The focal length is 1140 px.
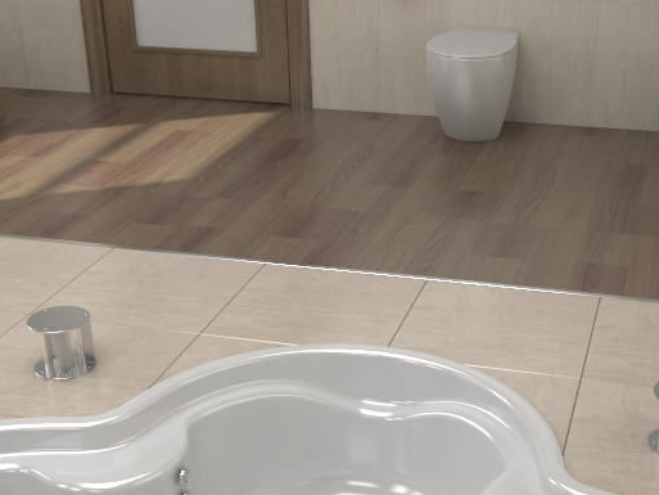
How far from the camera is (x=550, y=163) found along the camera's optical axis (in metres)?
4.28

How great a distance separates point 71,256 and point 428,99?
193 centimetres

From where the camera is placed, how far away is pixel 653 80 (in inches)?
180

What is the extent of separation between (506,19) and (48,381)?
8.70 ft

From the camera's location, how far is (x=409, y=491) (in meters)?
2.87

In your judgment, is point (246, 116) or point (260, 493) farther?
point (246, 116)

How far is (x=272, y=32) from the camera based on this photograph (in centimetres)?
502

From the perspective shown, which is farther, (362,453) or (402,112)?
(402,112)

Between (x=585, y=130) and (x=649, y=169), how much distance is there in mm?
532

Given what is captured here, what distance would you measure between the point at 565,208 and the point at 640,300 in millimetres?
754

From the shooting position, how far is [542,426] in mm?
2487

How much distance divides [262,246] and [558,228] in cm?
95

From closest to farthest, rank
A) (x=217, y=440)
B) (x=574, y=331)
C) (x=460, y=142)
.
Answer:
(x=217, y=440) → (x=574, y=331) → (x=460, y=142)

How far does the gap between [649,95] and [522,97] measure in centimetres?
52

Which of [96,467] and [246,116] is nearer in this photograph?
[96,467]

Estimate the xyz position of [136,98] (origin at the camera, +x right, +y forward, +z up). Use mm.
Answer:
(-867, 5286, 670)

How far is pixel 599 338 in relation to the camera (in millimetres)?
2919

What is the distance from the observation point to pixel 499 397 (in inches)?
104

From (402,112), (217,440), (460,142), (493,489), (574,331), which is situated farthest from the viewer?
(402,112)

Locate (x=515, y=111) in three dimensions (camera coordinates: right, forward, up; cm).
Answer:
(78, 479, 57)

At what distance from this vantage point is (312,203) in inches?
155

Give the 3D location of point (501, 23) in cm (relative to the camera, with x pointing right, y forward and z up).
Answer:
(70, 468, 91)

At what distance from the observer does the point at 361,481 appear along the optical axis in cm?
292
